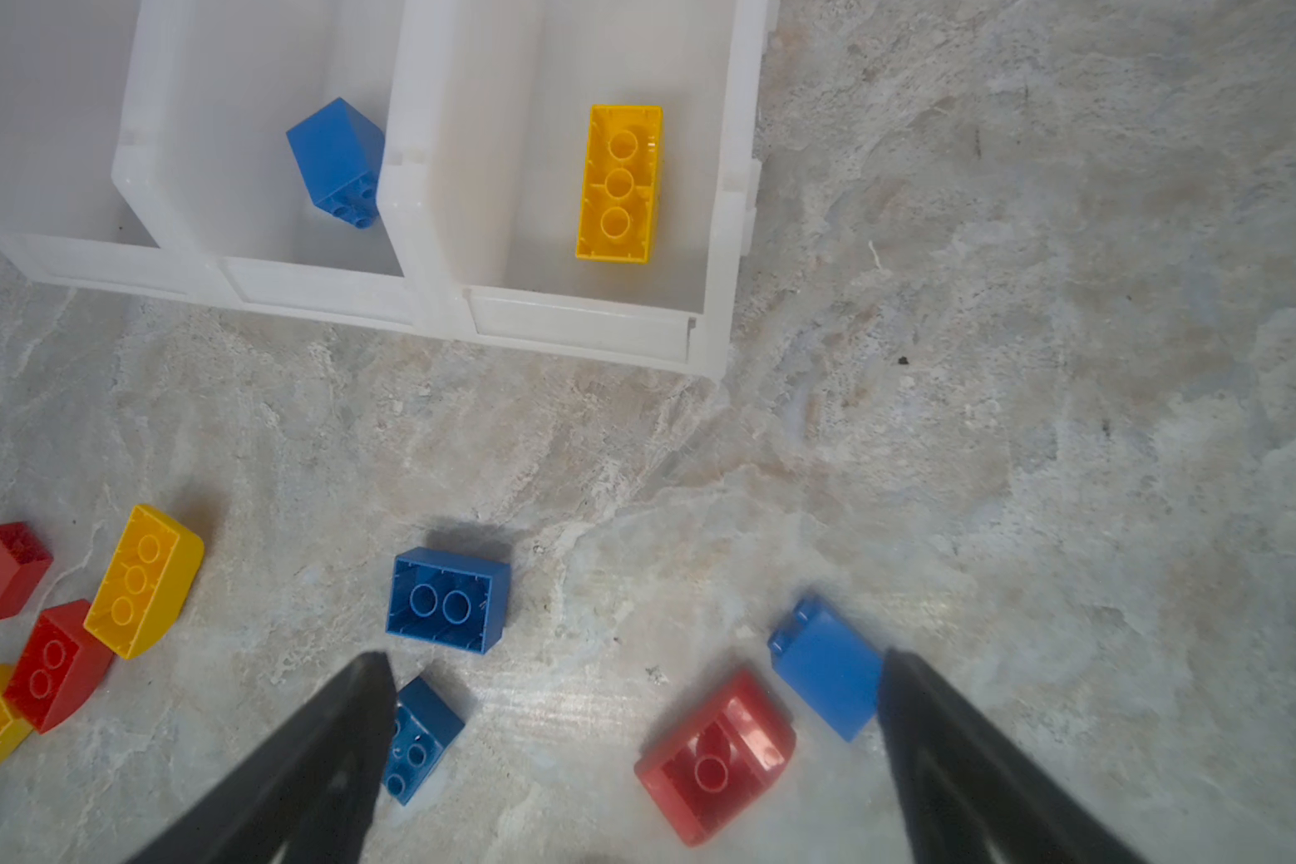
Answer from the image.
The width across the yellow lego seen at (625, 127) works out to 3.3 cm.
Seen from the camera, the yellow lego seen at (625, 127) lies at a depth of 24.7 cm.
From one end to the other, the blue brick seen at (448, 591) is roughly 5.3 cm.
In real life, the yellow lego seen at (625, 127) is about 6.5 cm long.
